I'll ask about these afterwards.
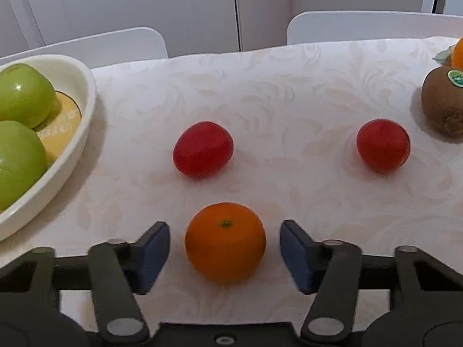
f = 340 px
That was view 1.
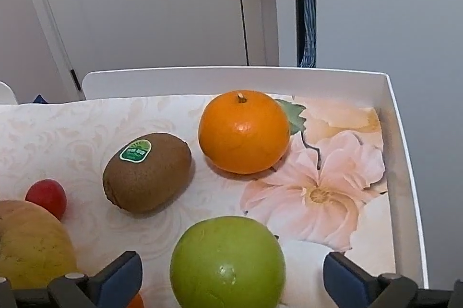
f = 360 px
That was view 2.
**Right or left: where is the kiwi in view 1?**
right

